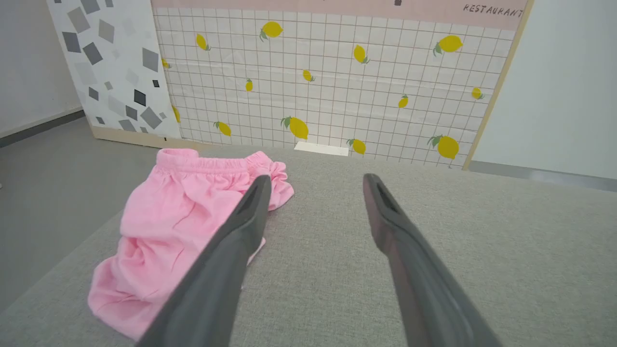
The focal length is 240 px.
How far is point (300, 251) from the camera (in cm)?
25.6
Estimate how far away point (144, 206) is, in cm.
22.8
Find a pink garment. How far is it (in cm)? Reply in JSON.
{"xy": [181, 204], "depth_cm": 23.4}
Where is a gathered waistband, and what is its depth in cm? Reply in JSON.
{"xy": [174, 159], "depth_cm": 26.4}
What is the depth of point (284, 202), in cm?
32.3
